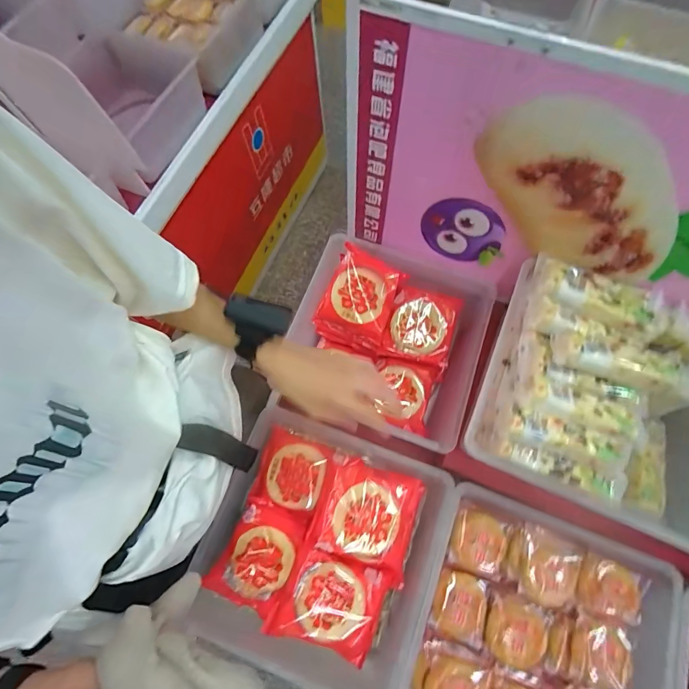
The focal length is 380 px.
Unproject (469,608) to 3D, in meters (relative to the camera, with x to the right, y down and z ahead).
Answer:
(0.167, 0.353, 0.501)

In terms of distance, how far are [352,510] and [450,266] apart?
41.9cm

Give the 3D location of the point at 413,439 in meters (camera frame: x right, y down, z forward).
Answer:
(0.102, 0.140, 0.555)

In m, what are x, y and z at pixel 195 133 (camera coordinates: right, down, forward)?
(-0.410, -0.580, 1.032)

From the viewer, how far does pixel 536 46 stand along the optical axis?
13.09 inches

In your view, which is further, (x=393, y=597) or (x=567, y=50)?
(x=393, y=597)

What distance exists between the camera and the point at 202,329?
17.56 inches

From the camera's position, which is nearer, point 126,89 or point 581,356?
point 581,356

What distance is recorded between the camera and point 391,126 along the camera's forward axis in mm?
467

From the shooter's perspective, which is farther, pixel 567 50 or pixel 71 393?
pixel 567 50

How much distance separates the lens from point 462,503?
1.804 ft

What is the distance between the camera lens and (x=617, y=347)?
1.390 feet

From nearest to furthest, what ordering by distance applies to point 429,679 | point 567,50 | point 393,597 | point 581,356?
point 567,50, point 581,356, point 429,679, point 393,597

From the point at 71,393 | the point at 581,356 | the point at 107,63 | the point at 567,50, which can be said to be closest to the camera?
the point at 71,393

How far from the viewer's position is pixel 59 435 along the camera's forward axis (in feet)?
0.763

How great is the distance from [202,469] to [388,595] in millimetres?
352

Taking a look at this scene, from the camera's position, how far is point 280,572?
0.539 metres

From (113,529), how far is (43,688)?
0.126 meters

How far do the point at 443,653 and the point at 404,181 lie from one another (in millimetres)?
634

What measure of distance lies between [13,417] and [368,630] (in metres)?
0.495

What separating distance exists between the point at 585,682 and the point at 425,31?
2.533 feet

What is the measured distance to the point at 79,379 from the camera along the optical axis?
0.890ft

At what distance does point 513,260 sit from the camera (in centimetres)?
56.9
